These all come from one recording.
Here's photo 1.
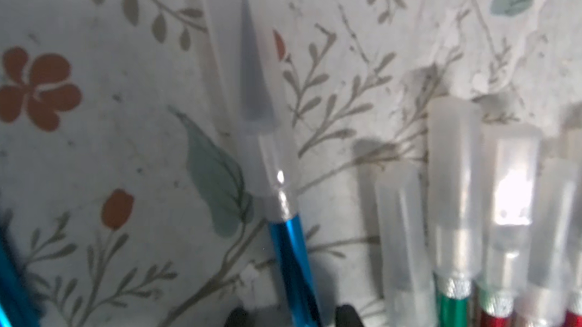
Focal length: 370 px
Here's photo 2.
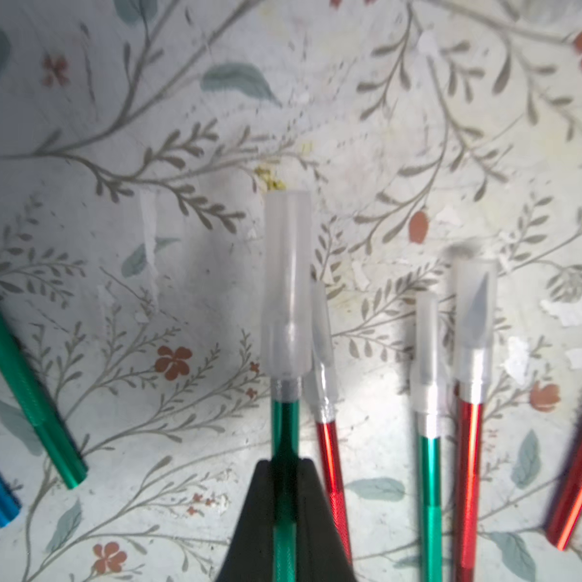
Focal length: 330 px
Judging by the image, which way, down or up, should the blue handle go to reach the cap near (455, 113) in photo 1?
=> up
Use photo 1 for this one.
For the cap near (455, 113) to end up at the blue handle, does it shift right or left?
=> left
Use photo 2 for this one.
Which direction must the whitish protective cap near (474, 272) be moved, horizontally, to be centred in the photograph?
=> left
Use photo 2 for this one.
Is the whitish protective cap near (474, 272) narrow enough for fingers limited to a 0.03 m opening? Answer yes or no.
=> yes
